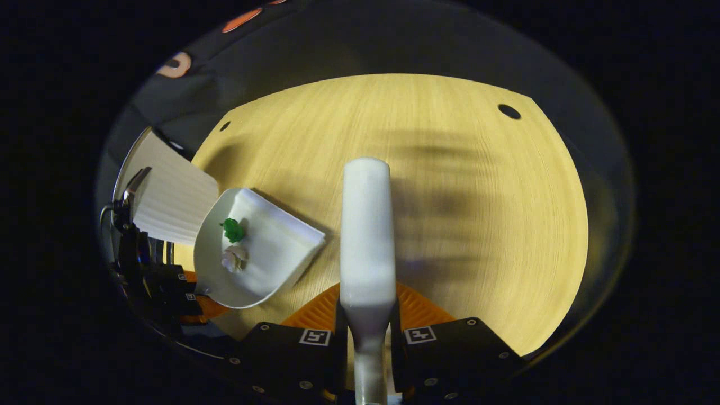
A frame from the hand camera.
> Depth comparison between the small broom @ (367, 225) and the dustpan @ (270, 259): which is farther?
the dustpan
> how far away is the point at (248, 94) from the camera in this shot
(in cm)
about 34.9 cm
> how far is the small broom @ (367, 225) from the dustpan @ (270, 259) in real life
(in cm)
about 17.7 cm
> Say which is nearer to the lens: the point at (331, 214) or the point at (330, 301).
the point at (330, 301)
